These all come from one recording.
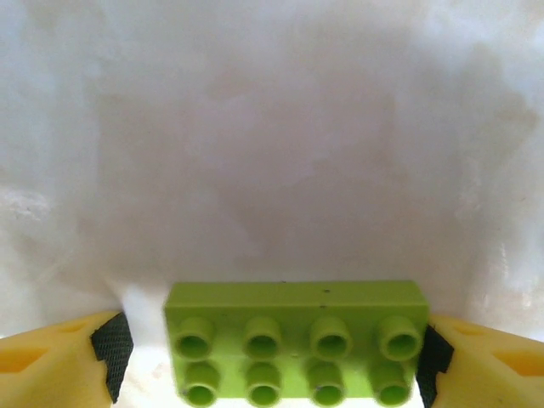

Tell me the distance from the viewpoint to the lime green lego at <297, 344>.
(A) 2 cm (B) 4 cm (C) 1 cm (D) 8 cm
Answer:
D
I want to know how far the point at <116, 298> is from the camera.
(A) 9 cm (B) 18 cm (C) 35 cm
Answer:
A
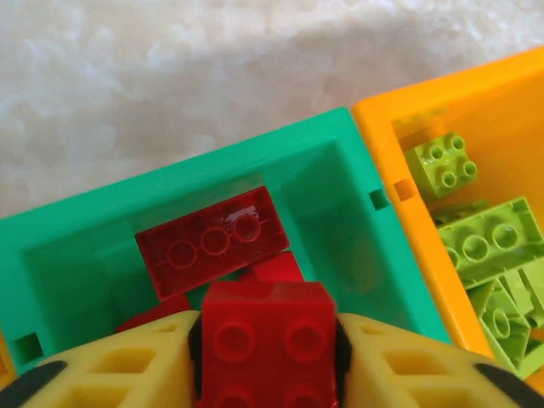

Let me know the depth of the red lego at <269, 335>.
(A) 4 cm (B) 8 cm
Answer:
B
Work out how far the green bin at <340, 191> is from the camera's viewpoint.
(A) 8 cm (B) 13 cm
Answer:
B
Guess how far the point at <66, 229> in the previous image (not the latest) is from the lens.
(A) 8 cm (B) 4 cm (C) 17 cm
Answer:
A
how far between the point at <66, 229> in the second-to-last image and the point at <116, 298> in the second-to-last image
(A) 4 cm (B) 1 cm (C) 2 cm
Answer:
C
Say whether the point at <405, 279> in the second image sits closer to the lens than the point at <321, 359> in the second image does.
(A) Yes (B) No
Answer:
B
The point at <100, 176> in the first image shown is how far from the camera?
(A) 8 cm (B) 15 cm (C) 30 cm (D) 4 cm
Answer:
A
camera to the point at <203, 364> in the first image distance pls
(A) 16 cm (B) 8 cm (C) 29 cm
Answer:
B
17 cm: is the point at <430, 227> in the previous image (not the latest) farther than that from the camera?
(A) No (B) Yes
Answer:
A
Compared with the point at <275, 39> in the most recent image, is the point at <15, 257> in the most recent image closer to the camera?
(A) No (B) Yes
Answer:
B
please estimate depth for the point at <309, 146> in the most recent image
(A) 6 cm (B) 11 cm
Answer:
B
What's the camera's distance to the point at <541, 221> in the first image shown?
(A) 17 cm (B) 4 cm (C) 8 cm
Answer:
C
